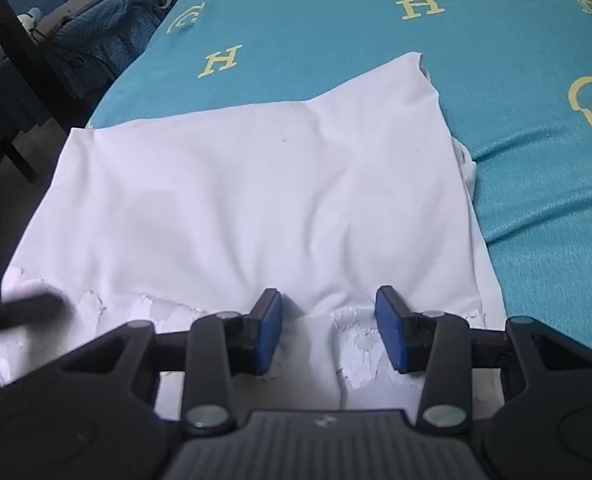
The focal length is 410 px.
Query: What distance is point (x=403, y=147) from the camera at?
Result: about 18.1 centimeters
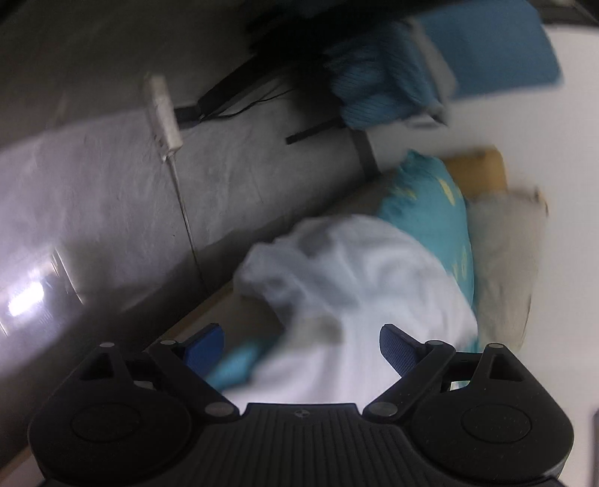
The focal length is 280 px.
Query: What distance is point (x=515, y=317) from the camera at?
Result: about 79.9 centimeters
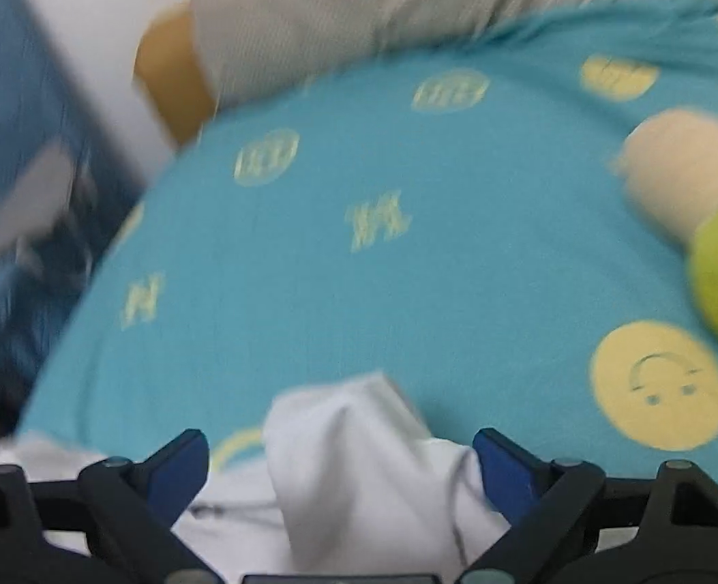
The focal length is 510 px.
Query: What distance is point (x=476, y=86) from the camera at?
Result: about 47.1 centimeters
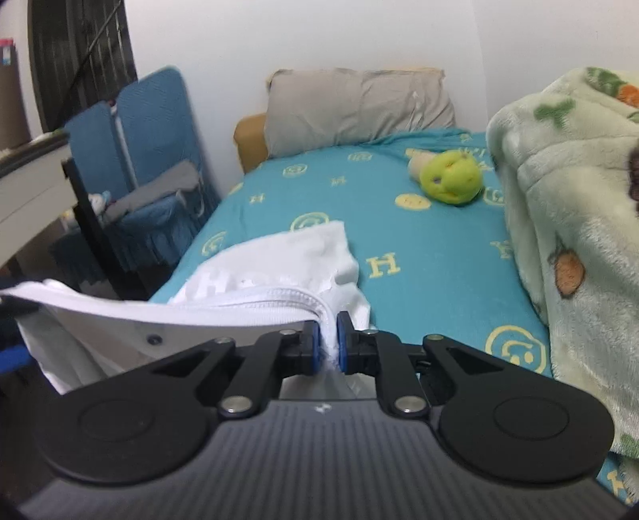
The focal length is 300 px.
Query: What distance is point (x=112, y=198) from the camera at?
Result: about 117.3 centimeters
